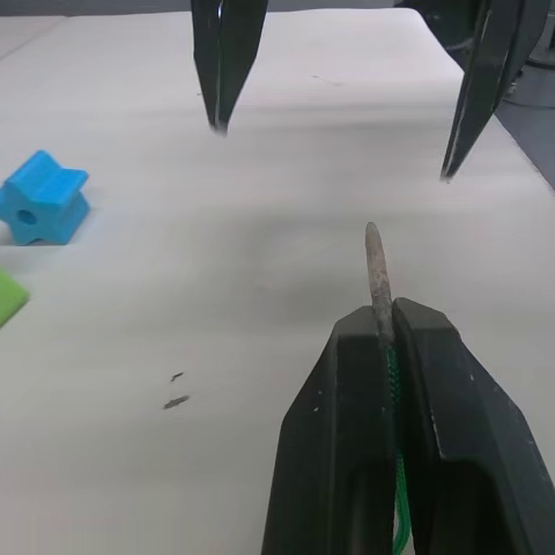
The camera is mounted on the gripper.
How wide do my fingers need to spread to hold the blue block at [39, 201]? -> About 1.5 inches.
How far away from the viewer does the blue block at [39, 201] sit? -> About 7.2 inches.
